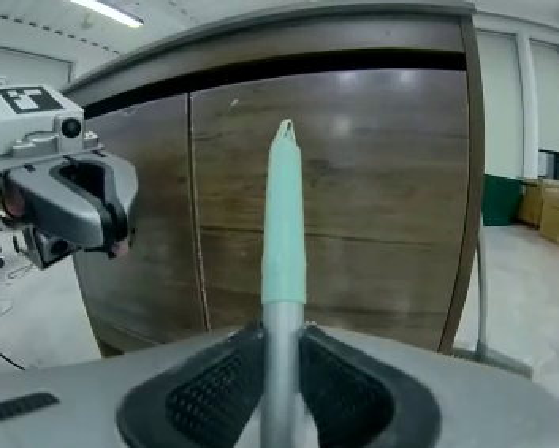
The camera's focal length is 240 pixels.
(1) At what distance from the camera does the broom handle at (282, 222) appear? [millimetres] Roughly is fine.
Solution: ~121 millimeters
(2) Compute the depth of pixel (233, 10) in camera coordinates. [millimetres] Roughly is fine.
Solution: ~2736 millimeters
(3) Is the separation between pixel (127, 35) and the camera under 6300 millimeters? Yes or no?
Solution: yes
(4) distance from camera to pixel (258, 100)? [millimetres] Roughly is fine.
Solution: ~290 millimeters
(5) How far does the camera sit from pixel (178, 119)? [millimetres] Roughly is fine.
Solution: ~332 millimeters
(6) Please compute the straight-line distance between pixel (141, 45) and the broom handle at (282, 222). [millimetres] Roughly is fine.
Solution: ~5305 millimeters
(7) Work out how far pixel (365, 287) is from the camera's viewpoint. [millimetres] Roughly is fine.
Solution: ~303 millimeters
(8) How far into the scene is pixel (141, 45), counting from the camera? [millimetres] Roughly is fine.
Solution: ~3404 millimeters
